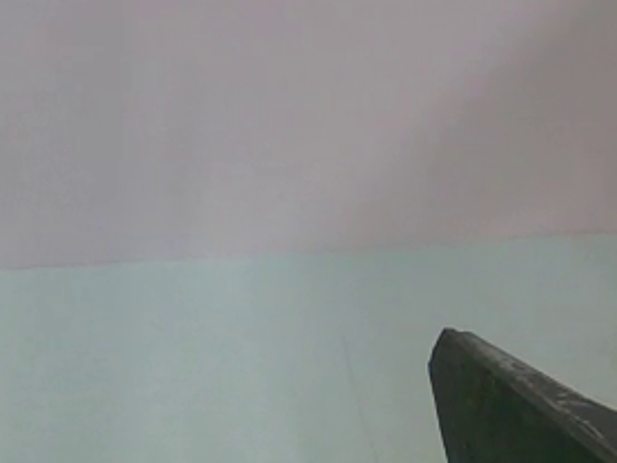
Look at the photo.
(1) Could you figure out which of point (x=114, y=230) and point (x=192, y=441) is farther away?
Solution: point (x=114, y=230)
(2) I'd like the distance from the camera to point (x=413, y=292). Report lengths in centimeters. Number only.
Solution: 74.6
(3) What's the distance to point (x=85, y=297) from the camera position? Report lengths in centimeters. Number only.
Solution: 70.9
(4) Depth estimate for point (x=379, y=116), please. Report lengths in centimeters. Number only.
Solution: 69.0
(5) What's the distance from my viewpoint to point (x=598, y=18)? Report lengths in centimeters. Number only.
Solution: 66.9
